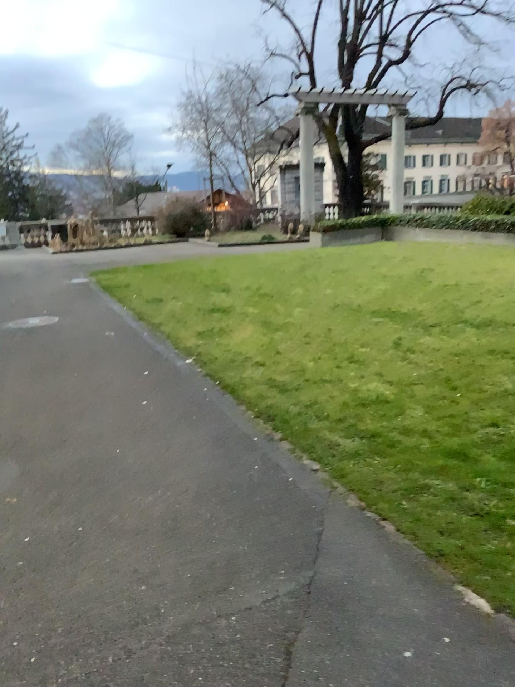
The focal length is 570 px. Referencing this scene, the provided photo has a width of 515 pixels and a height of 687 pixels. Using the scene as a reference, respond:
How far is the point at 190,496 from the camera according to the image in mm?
2980

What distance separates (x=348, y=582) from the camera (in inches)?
88.0

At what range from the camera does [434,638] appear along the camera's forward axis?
1.94 m

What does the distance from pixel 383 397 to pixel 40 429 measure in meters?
2.45

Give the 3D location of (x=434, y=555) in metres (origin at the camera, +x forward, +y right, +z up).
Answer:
(2.37, 0.74, -0.91)

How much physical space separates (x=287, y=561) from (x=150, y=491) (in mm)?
962

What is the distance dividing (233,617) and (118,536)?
0.79 meters

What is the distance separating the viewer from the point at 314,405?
13.5ft

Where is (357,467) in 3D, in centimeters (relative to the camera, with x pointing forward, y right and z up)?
(320, 56, -73)

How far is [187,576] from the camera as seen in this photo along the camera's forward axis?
7.65ft

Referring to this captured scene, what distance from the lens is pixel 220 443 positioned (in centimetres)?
367

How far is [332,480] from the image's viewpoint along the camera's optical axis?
10.1ft

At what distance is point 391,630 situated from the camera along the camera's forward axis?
1.98m

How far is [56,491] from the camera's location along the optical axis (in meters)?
3.10

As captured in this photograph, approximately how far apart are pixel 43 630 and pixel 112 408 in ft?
7.83

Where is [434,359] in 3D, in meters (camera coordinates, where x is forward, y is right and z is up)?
(4.80, 1.50, -0.20)

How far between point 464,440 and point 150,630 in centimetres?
214

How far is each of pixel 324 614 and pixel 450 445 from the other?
1.59 metres
